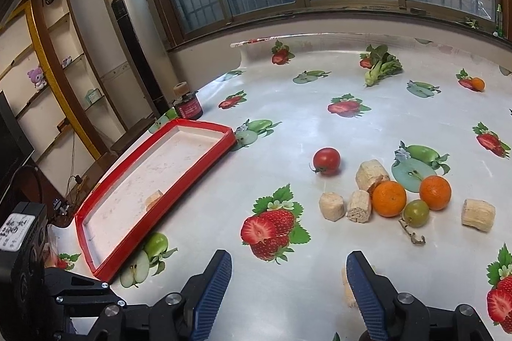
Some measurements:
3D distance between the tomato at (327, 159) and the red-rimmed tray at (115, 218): 34.3 centimeters
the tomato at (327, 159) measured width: 3.1 centimeters
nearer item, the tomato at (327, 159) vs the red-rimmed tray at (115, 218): The tomato
